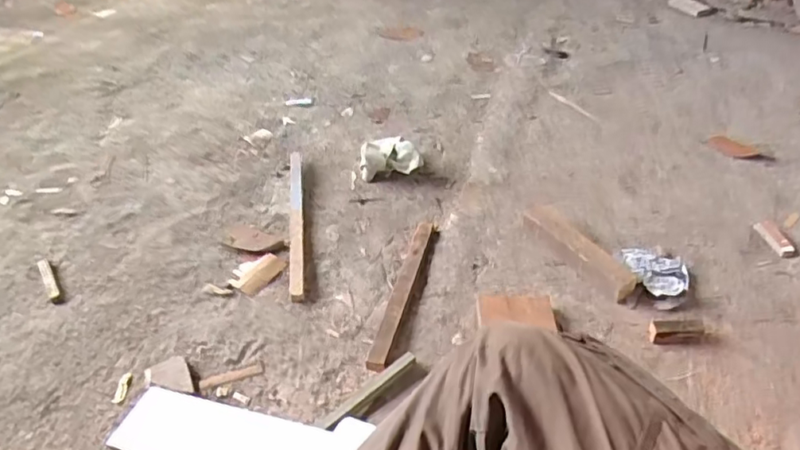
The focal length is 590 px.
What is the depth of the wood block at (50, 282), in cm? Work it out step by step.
Edge pixels: (41, 259), (55, 299)
Actual size ≈ 7.9 cm
Size in pixels = √((55 - 41)² + (299 - 259)²) = 42 px
Depth = focal length × actual size / size in pixels = 590 × 7.9 / 42 = 111.0 cm
